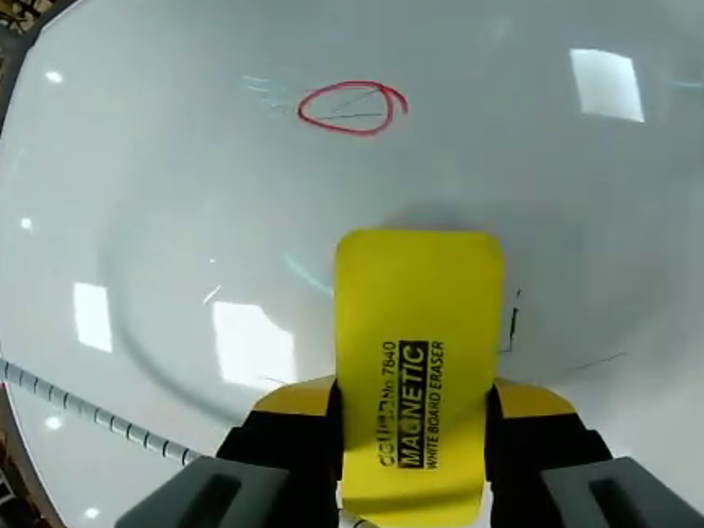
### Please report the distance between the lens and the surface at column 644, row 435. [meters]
About 0.104 m

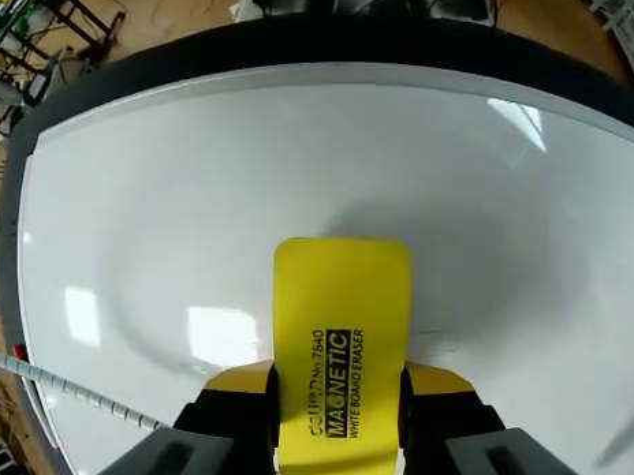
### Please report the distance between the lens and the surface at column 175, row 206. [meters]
About 0.156 m

